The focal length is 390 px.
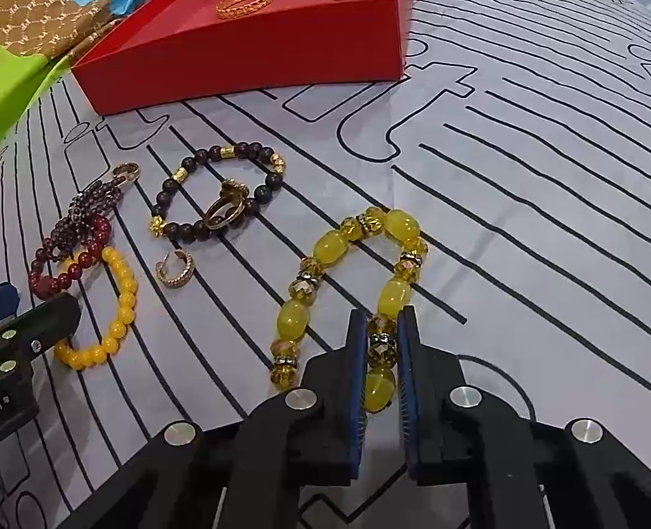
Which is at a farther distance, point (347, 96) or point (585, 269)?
point (347, 96)

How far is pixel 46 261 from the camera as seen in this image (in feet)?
0.622

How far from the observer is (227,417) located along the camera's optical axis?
12.4 cm

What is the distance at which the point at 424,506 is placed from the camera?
96mm

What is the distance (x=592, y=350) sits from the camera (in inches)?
4.13

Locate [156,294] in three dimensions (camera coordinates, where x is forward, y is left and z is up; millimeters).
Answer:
(159, 73, -14)

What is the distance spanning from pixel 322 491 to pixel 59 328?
0.424 ft

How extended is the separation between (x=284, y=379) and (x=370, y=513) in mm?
51

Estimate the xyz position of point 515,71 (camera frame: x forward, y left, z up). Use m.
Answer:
(0.188, -0.107, 0.111)

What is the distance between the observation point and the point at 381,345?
0.125 meters

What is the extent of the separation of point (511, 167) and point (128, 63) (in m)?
0.238

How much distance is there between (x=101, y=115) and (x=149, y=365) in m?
0.230

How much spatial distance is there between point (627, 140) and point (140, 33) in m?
0.378

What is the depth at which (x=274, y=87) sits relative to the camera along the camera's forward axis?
0.714 ft

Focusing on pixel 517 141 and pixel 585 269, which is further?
pixel 517 141

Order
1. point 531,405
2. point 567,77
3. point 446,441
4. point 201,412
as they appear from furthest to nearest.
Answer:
point 567,77 > point 201,412 > point 531,405 > point 446,441

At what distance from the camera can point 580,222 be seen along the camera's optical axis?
0.425 feet

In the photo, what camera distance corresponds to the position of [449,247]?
13.9 centimetres

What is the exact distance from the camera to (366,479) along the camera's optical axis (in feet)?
0.341

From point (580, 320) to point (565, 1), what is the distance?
0.988 feet

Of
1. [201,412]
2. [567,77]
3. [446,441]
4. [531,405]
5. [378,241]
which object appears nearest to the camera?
[446,441]

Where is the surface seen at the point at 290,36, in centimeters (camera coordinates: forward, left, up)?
(18.4, 2.2, 12.0)

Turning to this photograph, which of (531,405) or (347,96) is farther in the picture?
(347,96)
